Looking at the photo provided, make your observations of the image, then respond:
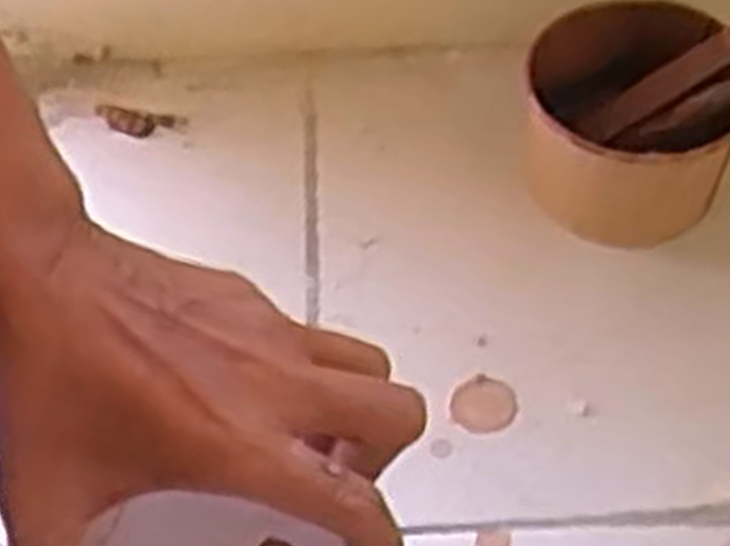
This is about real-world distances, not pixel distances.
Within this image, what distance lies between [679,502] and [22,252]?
0.32 m

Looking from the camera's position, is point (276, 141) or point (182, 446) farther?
point (276, 141)

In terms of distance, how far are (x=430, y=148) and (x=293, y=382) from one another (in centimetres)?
32.5

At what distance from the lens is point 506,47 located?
707 mm

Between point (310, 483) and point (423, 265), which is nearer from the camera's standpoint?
point (310, 483)

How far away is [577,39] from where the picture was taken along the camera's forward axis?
2.064 feet

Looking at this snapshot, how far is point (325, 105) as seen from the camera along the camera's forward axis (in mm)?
697

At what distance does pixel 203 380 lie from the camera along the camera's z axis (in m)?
0.37

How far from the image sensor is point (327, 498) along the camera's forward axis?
37.4 cm

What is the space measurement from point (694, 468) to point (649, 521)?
1.28 inches

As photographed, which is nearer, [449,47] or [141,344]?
[141,344]

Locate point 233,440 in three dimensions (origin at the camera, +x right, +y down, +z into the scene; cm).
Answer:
(-3.6, 4.6, 36.6)

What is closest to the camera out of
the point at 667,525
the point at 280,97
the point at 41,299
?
the point at 41,299

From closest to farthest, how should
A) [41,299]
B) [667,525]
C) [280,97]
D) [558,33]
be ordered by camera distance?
[41,299] → [667,525] → [558,33] → [280,97]

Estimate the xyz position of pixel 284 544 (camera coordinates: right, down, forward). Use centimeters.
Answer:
(-2.5, 8.5, 41.3)

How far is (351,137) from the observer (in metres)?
0.68

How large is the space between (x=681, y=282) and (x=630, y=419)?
0.263ft

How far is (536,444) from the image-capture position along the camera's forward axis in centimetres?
57.5

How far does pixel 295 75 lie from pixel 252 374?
367 mm

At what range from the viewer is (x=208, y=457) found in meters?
0.37

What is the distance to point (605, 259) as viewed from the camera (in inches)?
25.06

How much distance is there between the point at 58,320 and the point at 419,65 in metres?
0.40

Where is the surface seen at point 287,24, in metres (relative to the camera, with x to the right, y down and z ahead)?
(-0.042, -0.134, 0.722)
